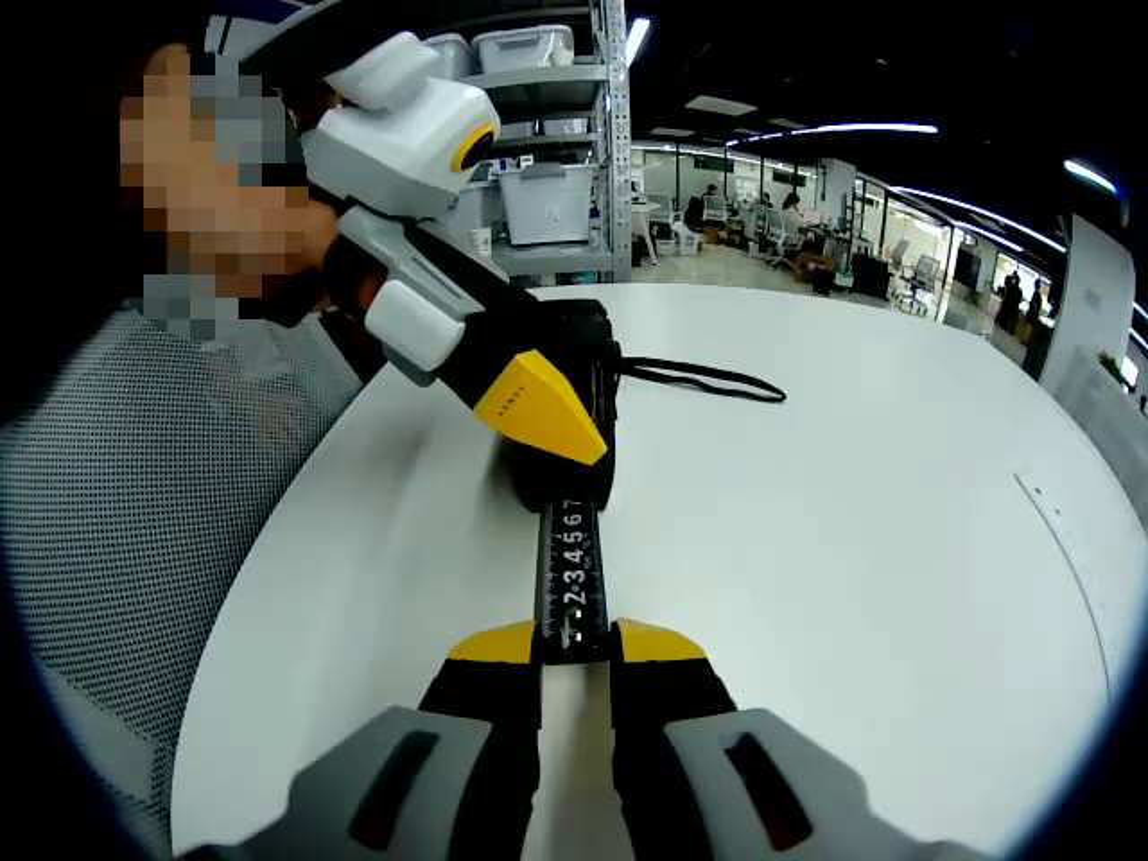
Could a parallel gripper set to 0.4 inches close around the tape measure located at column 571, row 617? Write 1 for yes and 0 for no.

0

